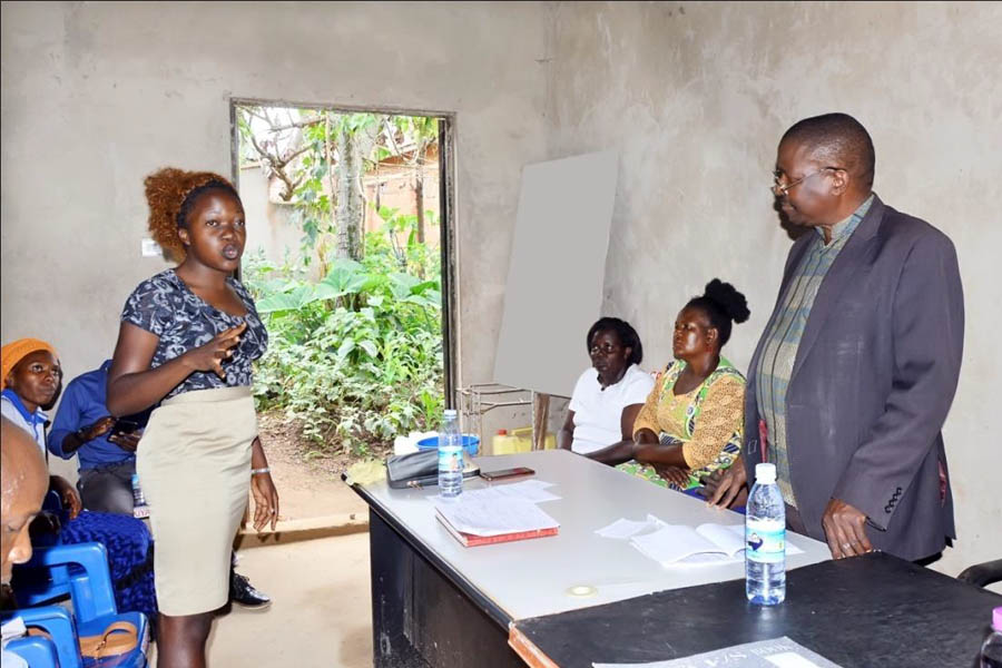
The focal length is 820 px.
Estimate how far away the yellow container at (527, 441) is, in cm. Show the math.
Opposite edges: (514, 441), (556, 436)
True span: about 26.1 cm
Apparent span = sqrt((556 - 514)^2 + (441 - 436)^2) = 42 px
Distance from the camera = focal length * true span / apparent span = 820 * 26.1 / 42 = 509.6 cm
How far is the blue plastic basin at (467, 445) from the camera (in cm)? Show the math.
Opposite edges: (418, 441), (478, 447)
True span: about 20.7 cm
Apparent span = sqrt((478 - 418)^2 + (447 - 441)^2) = 60 px
Distance from the camera = focal length * true span / apparent span = 820 * 20.7 / 60 = 282.9 cm
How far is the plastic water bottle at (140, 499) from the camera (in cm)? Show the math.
Opposite edges: (137, 474), (140, 519)
True span: about 18.0 cm
Apparent span = sqrt((140 - 137)^2 + (519 - 474)^2) = 45 px
Distance from the camera = focal length * true span / apparent span = 820 * 18.0 / 45 = 328.0 cm
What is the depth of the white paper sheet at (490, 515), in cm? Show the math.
Opposite edges: (436, 504), (558, 525)
True span: about 29.8 cm
Apparent span = sqrt((558 - 436)^2 + (525 - 504)^2) = 124 px
Distance from the camera = focal length * true span / apparent span = 820 * 29.8 / 124 = 197.1 cm
